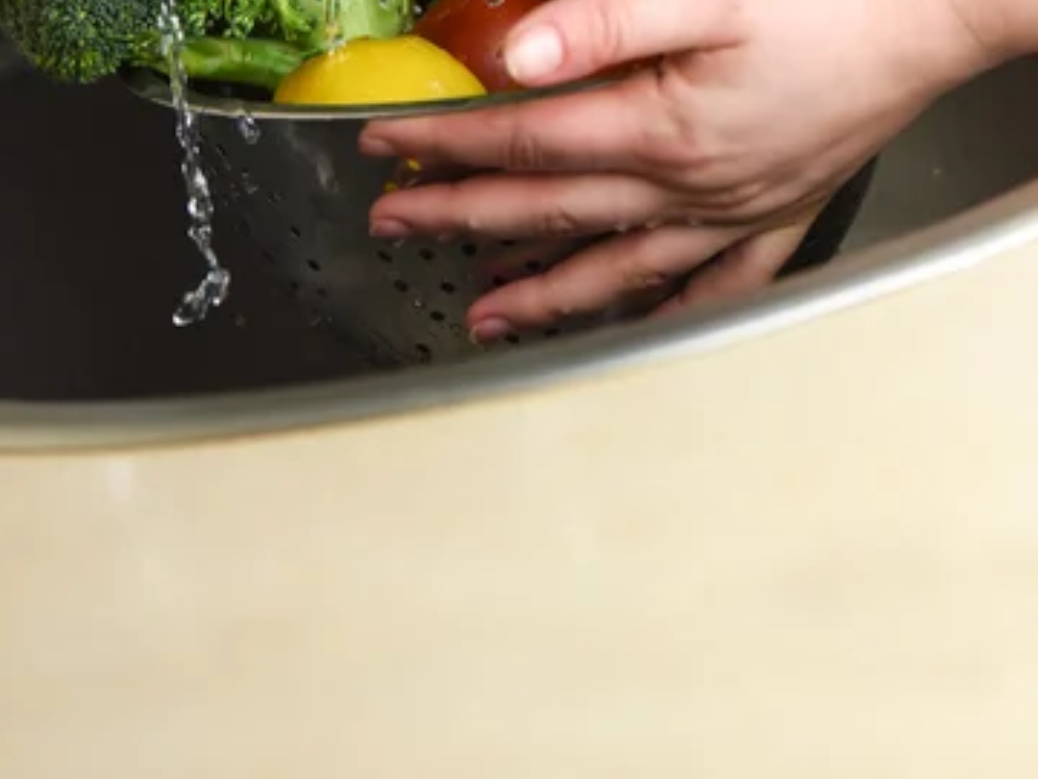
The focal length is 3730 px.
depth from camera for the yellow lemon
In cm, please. 118.0
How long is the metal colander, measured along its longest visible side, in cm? 22.7
